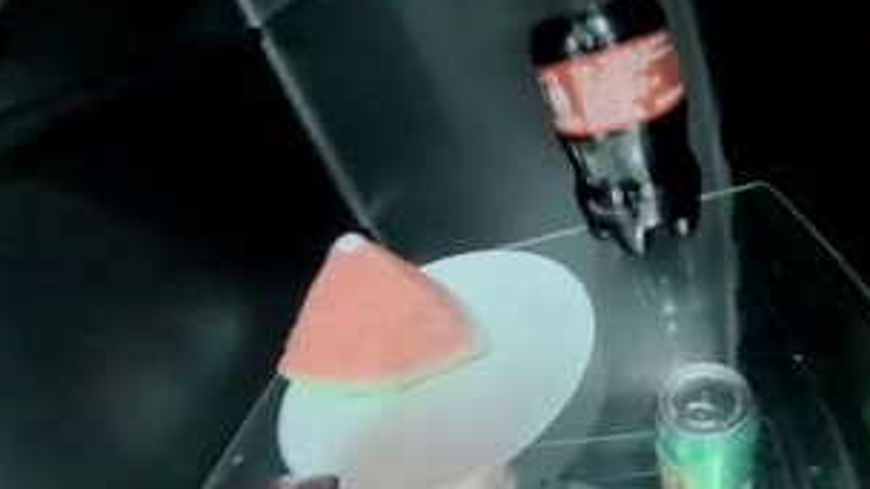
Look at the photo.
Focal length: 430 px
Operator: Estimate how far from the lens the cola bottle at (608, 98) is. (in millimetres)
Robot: 162 millimetres
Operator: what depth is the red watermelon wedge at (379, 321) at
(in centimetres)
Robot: 17.9 centimetres
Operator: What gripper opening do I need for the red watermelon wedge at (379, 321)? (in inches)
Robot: 2.8 inches
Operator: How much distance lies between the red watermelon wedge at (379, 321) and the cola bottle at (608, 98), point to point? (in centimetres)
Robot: 13.2 centimetres
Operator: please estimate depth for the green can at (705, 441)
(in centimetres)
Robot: 21.6 centimetres
